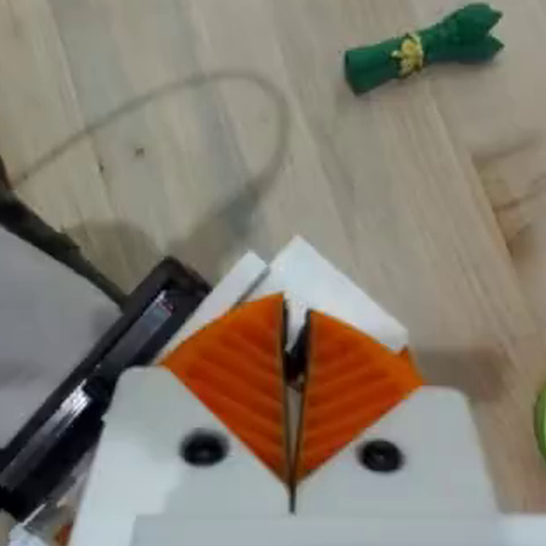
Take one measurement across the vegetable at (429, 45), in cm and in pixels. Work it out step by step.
Real size ≈ 9.3 cm
Edges: (343, 68), (490, 30)
Size in the image = √((490 - 343)² + (68 - 30)²) = 152 px
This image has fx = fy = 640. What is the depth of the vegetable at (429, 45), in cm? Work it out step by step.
Depth = focal length · real size / size in the image = 640 · 9.3 / 152 = 39.2 cm
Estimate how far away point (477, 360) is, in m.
0.392
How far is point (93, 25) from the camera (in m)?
0.430
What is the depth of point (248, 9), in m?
0.426
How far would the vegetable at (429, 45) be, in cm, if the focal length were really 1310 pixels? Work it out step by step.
Depth = focal length · real size / size in the image = 1310 · 9.3 / 152 = 80.2 cm
